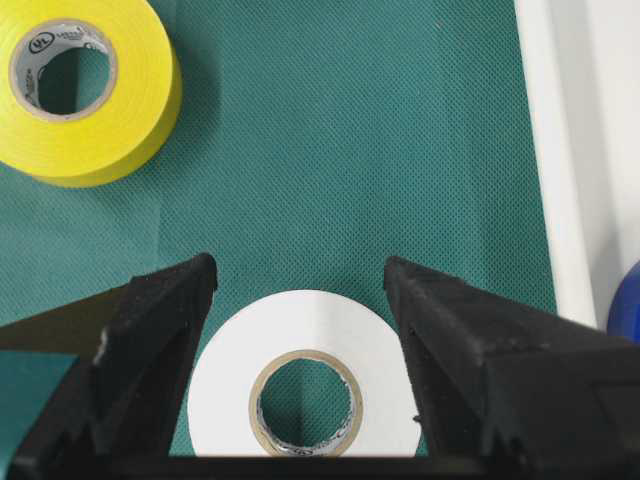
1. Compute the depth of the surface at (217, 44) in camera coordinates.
0.245 m.
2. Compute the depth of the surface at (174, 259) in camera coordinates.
0.234 m.
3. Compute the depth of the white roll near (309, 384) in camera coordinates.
0.229 m.
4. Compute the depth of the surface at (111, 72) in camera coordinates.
0.224 m.
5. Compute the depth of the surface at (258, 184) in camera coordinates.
0.238 m.
